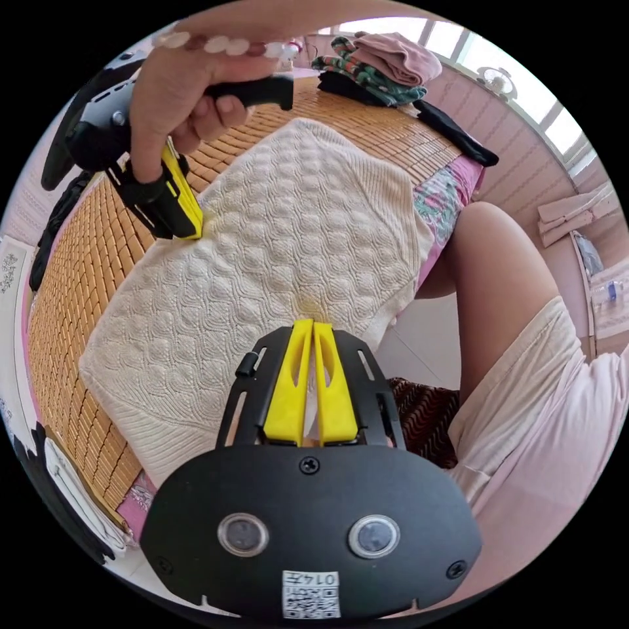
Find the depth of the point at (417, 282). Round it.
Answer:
Roughly 22 centimetres
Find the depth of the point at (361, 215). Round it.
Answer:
Roughly 20 centimetres
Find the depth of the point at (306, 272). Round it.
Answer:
Roughly 19 centimetres
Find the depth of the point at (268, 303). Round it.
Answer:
Roughly 18 centimetres
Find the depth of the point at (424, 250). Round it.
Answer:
Roughly 23 centimetres
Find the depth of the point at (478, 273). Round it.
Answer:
Roughly 24 centimetres
